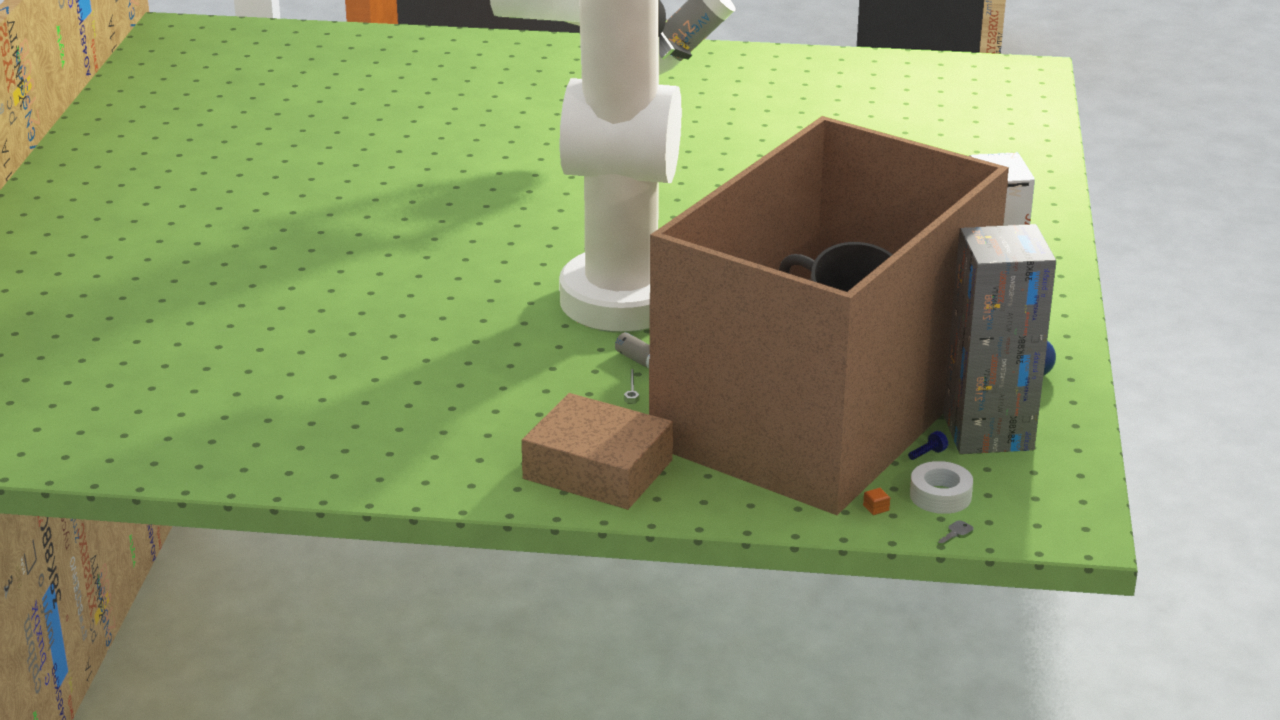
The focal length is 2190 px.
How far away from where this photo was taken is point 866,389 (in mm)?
1901

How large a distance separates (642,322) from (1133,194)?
2143 millimetres

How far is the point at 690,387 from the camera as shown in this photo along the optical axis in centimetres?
196.3

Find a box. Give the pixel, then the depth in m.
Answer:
[597,450], 1.938 m

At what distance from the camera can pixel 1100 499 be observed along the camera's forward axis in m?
1.953

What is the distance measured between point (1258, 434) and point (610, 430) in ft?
5.718

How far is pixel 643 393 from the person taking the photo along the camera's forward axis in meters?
2.102

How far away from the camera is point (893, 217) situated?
83.47 inches

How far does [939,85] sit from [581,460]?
998 millimetres

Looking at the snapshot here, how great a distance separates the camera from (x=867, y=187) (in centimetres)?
212.2

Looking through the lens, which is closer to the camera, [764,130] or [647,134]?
[647,134]

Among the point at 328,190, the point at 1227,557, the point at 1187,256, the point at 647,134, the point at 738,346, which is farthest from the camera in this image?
the point at 1187,256

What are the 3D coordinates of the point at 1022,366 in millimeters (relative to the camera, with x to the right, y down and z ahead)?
(344, 6, 1970)

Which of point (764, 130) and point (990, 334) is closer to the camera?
point (990, 334)

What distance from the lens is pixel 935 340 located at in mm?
2003

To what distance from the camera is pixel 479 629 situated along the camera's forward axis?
9.764 feet

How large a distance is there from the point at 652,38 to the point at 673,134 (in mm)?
113

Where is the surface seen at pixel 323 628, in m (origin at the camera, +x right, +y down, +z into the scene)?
(-0.430, 0.365, 2.977)
